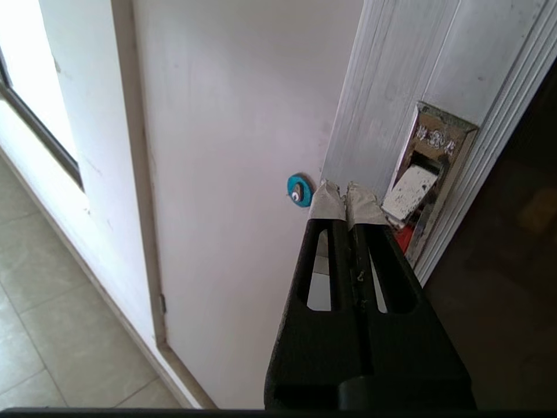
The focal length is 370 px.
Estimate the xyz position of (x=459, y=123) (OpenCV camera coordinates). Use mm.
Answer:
(79, -37, 158)

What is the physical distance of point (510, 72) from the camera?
14.1 cm

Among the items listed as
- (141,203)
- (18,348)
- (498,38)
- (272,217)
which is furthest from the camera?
(18,348)

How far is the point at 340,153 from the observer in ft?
0.703

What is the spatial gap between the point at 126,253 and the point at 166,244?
0.259 metres

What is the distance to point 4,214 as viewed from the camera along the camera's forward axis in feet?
6.247

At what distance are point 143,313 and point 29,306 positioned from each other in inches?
21.92

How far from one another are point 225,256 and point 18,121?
59.87 inches

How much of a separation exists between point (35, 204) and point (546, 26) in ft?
7.364

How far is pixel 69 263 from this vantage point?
1.695m

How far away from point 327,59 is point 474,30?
328 mm

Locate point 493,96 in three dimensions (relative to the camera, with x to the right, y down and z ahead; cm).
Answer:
(8.9, -4.7, 14.8)

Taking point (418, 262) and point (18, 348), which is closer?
point (418, 262)

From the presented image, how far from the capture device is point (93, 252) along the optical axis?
1.568 m

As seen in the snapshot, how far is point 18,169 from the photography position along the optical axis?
80.49 inches

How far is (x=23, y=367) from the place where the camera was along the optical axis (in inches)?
53.63

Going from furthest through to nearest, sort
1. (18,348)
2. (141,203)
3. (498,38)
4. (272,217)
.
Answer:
(18,348), (141,203), (272,217), (498,38)

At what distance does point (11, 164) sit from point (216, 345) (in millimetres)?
1785

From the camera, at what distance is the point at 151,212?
104.1cm

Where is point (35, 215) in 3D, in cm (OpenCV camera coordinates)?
(-116.2, 3.3, 190.1)

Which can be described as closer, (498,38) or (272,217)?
(498,38)

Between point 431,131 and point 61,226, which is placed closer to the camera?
point 431,131

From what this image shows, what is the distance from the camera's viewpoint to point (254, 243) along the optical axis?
70.9 cm
